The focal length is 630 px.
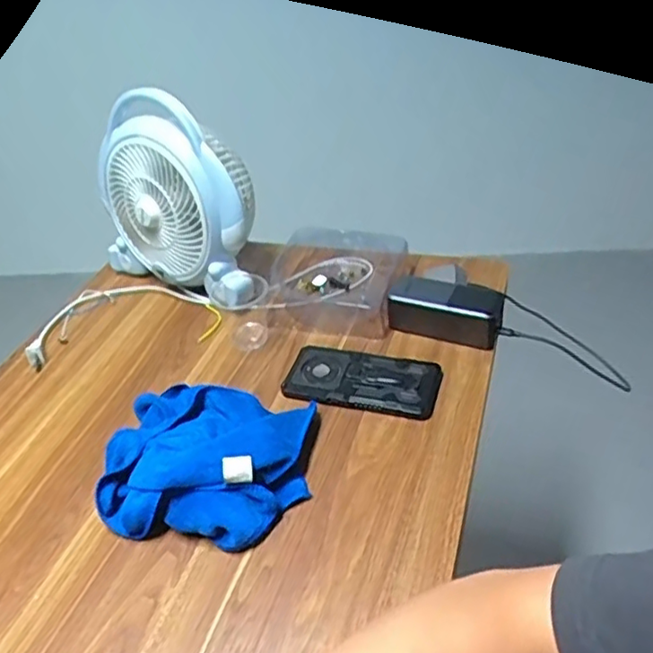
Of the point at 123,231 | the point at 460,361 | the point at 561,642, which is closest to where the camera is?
the point at 561,642

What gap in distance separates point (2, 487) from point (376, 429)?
0.393 meters

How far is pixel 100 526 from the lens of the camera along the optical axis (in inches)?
23.10

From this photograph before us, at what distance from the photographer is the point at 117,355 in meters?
0.814

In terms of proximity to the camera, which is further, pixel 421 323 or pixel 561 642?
pixel 421 323

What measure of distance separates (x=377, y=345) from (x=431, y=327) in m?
0.071

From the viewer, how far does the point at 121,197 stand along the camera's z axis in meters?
0.887

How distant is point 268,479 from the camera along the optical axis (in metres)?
0.578

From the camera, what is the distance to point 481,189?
0.628 metres

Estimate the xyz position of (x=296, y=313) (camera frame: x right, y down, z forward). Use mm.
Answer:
(-40, -17, 831)

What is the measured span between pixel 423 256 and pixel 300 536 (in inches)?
18.44

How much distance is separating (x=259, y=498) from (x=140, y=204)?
1.564 ft

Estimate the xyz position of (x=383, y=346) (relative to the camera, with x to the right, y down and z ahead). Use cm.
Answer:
(7.0, 2.5, 76.9)

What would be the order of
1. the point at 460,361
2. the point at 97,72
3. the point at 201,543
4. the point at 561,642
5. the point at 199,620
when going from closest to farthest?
the point at 561,642
the point at 199,620
the point at 201,543
the point at 460,361
the point at 97,72

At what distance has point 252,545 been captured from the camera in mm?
553

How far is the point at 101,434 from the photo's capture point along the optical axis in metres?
0.687

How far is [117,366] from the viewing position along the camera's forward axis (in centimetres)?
79.6

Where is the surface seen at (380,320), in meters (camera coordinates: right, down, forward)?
(0.067, -0.007, 0.772)

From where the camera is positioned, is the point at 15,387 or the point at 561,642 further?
the point at 15,387

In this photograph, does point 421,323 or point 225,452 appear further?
point 421,323

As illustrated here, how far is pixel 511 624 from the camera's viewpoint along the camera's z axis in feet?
0.971

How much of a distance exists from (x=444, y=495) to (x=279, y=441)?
0.161 metres

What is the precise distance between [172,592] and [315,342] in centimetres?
33.8
